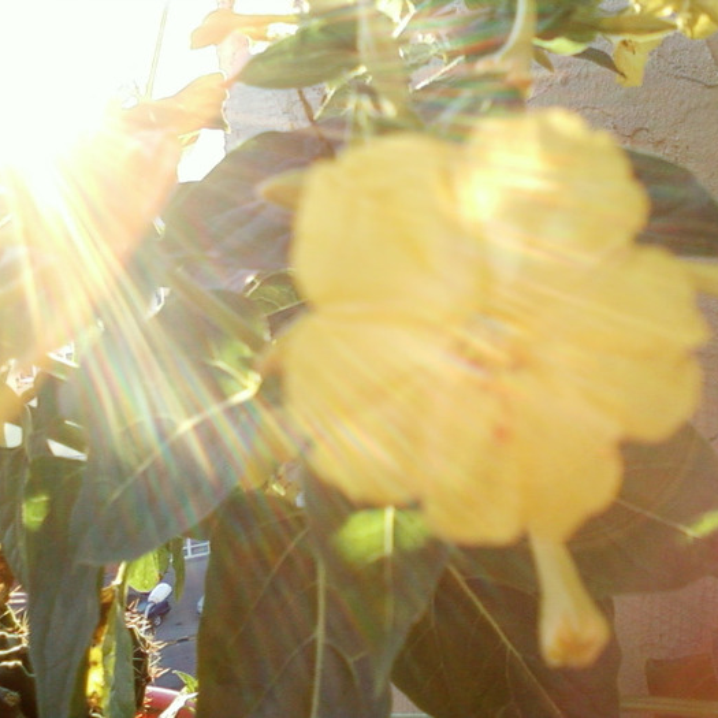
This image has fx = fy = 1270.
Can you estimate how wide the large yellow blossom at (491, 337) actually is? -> 2.9 cm
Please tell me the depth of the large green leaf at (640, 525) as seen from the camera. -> 13.1 cm
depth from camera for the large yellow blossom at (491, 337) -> 8.9 cm
